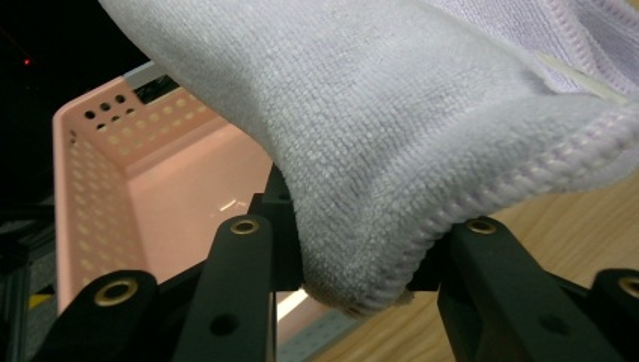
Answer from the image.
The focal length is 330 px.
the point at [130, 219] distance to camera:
28.8 centimeters
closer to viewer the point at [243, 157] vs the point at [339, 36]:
the point at [339, 36]
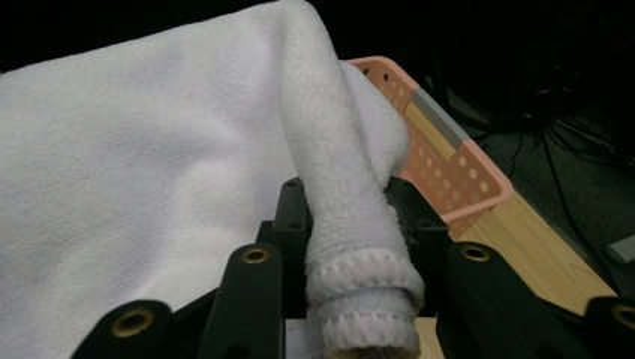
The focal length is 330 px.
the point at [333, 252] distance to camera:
7.3 centimeters
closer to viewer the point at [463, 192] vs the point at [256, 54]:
the point at [256, 54]
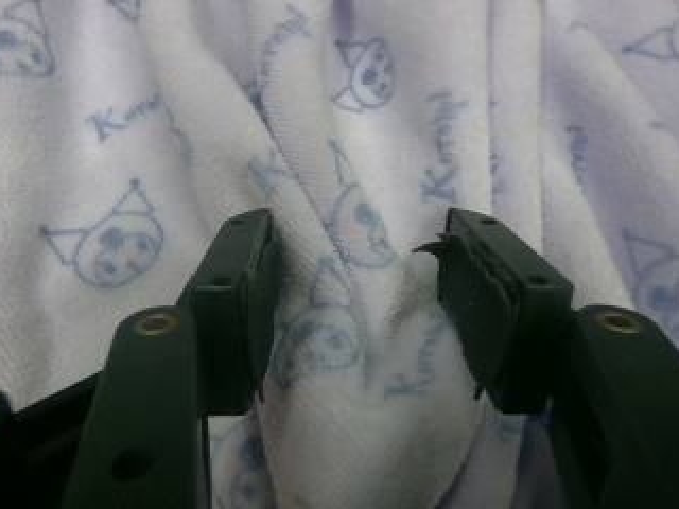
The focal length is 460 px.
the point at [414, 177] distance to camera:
11.4 centimeters
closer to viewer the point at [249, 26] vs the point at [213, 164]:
the point at [213, 164]
